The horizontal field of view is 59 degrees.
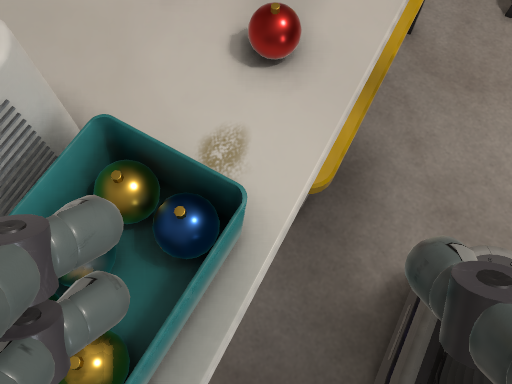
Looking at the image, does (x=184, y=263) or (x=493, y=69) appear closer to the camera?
(x=184, y=263)

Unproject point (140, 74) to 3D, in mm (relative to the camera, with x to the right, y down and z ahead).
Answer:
(-131, -133, 515)

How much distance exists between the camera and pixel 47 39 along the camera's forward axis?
1.762 feet

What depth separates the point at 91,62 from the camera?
523 mm

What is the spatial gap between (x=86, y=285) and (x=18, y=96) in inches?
11.42

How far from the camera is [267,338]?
1.15 metres

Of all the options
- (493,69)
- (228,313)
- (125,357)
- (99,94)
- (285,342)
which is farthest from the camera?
(493,69)

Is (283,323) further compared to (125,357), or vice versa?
(283,323)

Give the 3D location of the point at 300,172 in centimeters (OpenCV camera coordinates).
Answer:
(4.5, -2.0, 46.3)

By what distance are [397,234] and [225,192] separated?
960mm

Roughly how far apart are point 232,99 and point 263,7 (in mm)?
102

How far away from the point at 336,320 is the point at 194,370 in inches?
32.75

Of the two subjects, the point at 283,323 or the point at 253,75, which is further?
the point at 283,323

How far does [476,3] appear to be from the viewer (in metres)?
1.58

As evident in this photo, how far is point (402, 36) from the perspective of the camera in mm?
1048

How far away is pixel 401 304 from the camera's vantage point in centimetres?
117.4

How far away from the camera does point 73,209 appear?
4.37 inches

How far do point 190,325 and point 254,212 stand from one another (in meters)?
0.12

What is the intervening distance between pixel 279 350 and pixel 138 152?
2.774ft

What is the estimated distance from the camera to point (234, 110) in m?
0.49

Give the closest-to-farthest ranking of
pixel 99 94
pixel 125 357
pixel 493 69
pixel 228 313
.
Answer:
pixel 125 357
pixel 228 313
pixel 99 94
pixel 493 69

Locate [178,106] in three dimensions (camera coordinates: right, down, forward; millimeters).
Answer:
(-85, -94, 497)

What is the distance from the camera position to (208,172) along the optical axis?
37.7 cm
